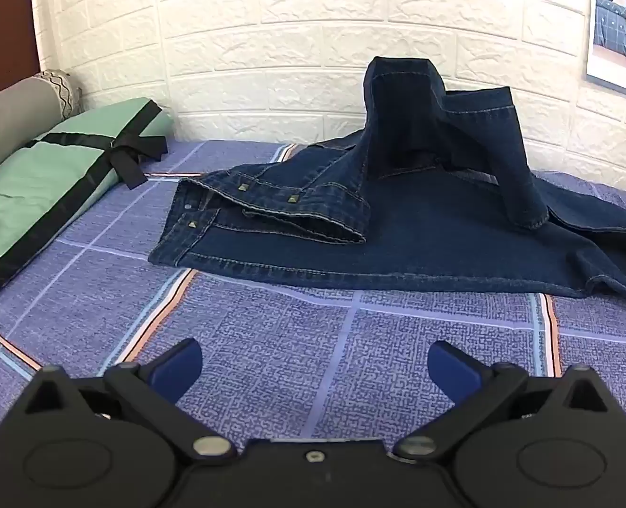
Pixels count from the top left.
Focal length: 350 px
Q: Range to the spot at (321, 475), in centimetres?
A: Approx. 5.2 centimetres
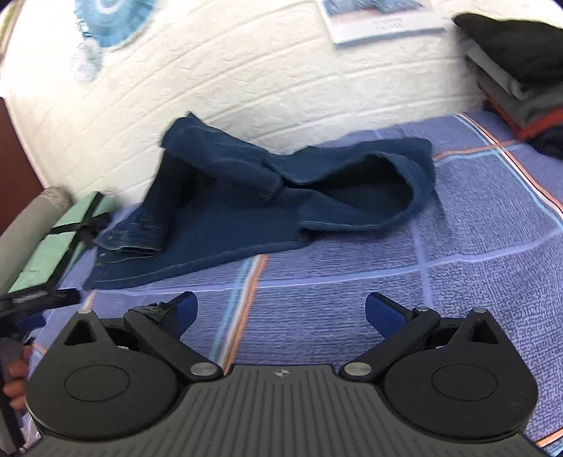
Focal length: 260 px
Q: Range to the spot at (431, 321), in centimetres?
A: Approx. 7.8 centimetres
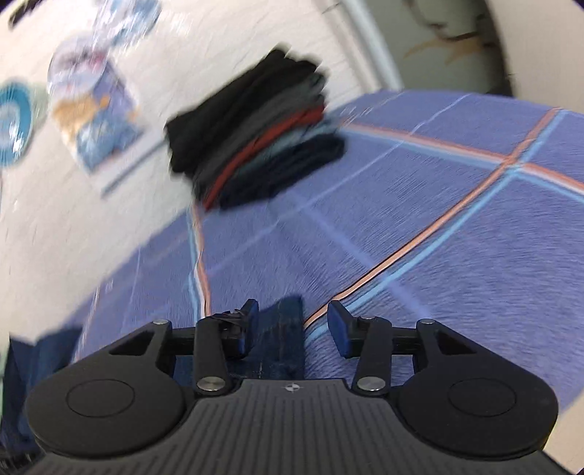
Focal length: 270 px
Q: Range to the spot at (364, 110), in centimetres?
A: Approx. 41.4 centimetres
